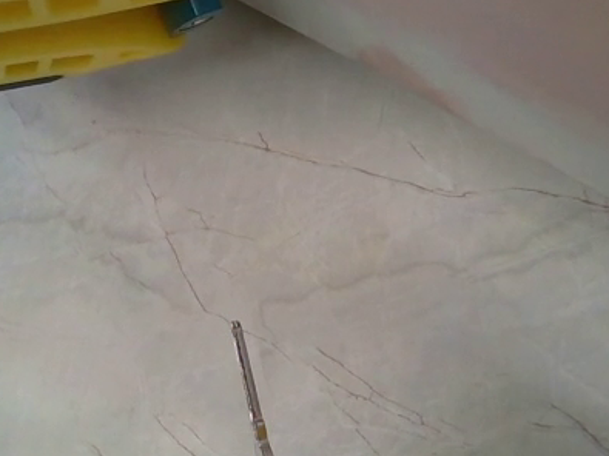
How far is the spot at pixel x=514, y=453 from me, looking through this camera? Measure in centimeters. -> 12.2 cm
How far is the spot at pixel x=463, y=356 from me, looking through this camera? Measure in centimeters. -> 13.4 cm
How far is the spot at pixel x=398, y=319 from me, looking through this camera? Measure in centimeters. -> 14.3 cm
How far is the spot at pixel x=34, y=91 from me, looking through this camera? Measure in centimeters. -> 24.2 cm
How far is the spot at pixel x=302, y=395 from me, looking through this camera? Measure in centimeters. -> 14.4 cm
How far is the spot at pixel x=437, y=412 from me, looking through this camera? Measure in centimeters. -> 13.1 cm
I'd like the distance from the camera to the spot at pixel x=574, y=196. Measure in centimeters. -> 14.0 cm
